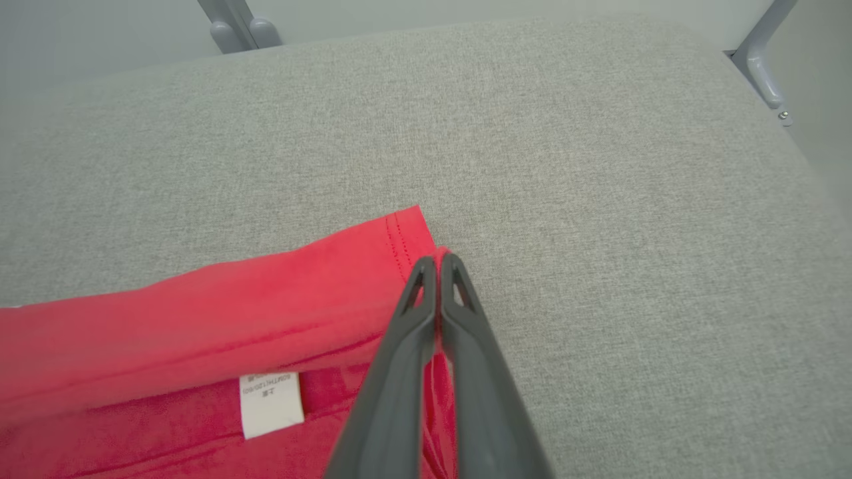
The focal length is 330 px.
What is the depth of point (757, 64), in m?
0.653
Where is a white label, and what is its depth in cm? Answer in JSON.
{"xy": [269, 405], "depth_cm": 14.7}
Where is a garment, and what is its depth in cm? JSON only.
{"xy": [200, 319], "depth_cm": 16.0}
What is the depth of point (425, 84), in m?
0.247
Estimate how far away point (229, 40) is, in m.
0.548
